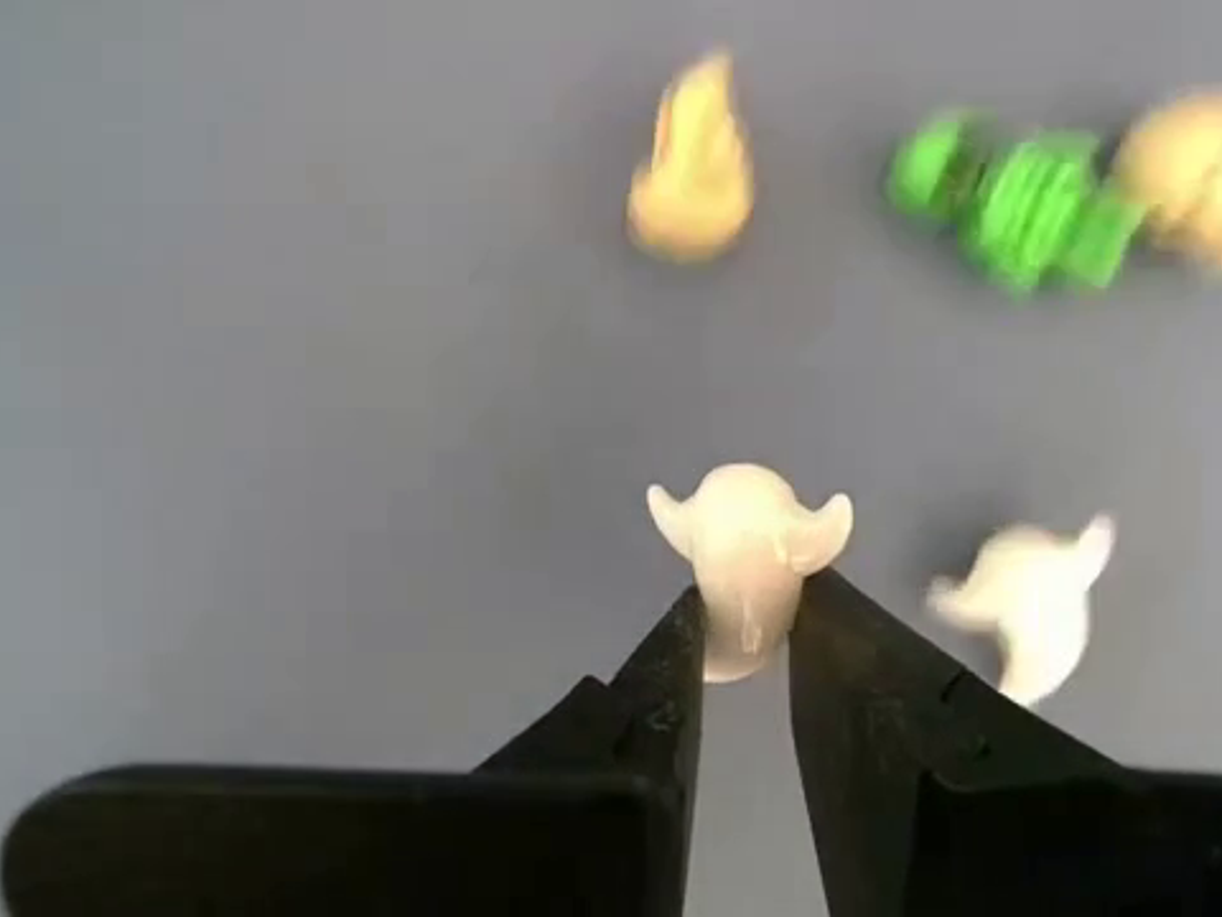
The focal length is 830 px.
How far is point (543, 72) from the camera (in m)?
0.112
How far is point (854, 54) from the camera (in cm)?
11.5
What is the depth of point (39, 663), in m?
0.121
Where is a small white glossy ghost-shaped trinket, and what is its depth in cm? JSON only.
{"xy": [742, 531], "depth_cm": 10.3}
